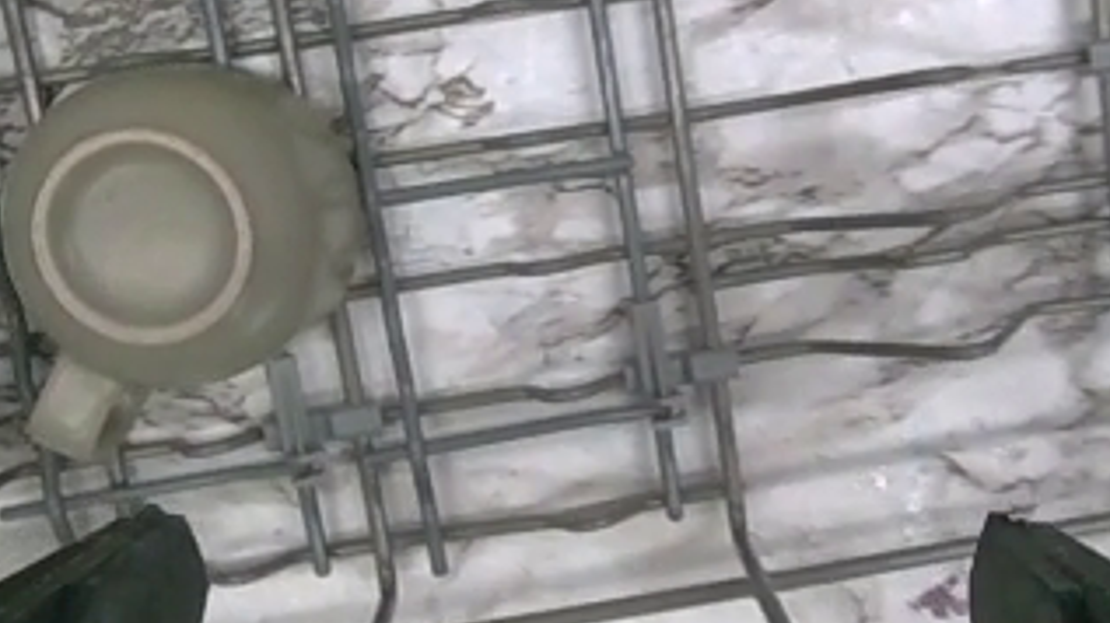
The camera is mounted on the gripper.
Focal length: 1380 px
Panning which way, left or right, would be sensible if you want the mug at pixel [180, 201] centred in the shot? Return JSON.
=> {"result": "left"}
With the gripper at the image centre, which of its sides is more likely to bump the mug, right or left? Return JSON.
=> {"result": "left"}
